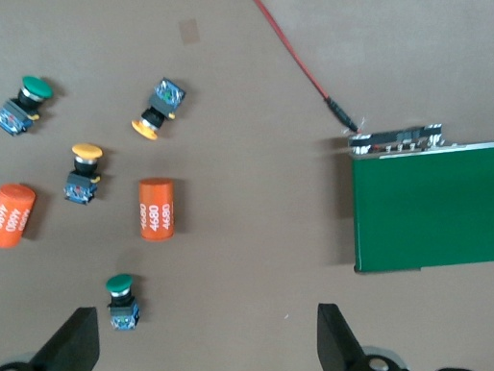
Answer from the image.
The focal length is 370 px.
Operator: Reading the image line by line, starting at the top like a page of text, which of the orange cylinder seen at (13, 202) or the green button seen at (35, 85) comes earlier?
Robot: The green button
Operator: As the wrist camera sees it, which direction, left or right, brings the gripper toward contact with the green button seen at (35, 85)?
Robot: Left
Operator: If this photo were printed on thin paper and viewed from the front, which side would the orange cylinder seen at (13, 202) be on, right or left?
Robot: Left
